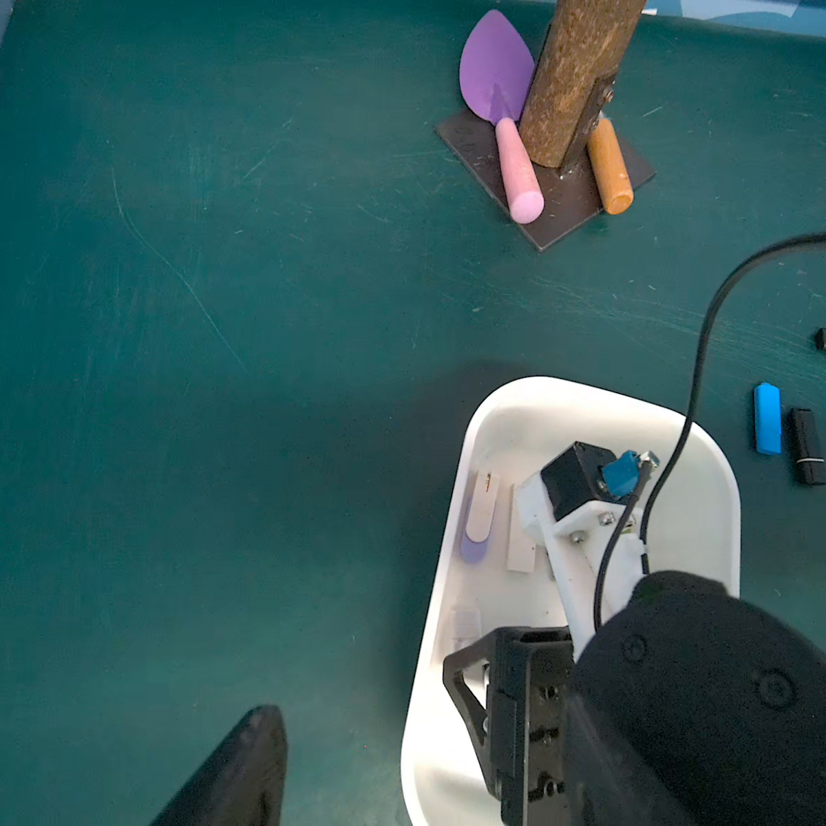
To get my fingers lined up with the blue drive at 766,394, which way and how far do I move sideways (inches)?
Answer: right: 10.1 in
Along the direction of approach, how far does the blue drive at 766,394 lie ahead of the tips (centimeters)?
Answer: 26.1 cm
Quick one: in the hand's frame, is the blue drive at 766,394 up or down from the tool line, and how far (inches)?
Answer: down: 1.8 in
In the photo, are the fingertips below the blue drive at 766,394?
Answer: yes
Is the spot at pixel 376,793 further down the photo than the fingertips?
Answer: yes
